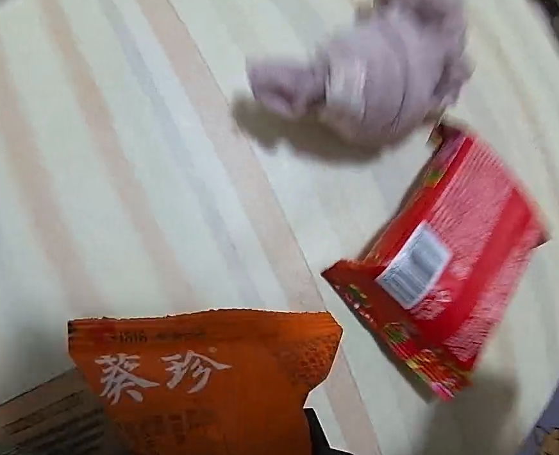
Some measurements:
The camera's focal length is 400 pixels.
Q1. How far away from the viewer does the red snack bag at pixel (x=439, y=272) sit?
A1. 13.1 cm from the camera.

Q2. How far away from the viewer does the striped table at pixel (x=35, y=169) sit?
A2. 12.2 cm from the camera.

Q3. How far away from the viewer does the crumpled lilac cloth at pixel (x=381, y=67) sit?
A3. 13.0 cm from the camera.

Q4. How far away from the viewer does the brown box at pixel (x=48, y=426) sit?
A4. 11.5 cm from the camera.

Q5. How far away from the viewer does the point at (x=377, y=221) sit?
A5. 14.4 cm from the camera.

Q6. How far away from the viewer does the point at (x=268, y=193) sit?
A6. 13.7 cm from the camera.

